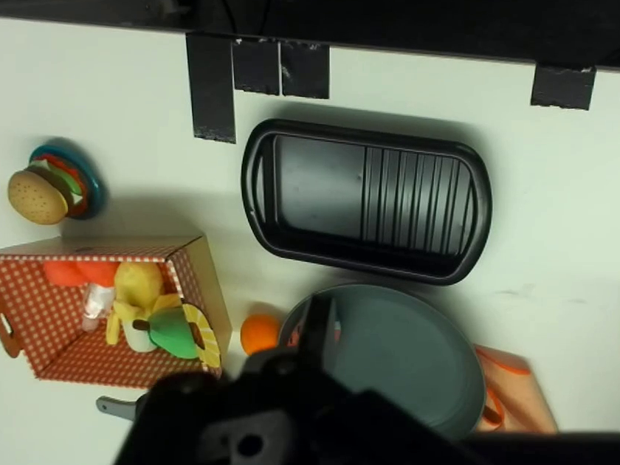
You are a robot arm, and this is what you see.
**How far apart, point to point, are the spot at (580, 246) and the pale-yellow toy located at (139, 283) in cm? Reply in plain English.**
roughly 49.0 cm

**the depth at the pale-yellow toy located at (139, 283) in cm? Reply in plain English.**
Depth: 65.8 cm.

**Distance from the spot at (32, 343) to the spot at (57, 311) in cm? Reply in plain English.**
roughly 4.9 cm

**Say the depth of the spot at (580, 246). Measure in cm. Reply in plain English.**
Looks like 50.9 cm.

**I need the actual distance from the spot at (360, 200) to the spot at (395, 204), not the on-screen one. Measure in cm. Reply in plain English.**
Around 3.8 cm, point to point.

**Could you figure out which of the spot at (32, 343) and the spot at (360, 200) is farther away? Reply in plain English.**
The spot at (32, 343) is more distant.

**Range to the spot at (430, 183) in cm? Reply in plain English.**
53.1 cm from the camera.

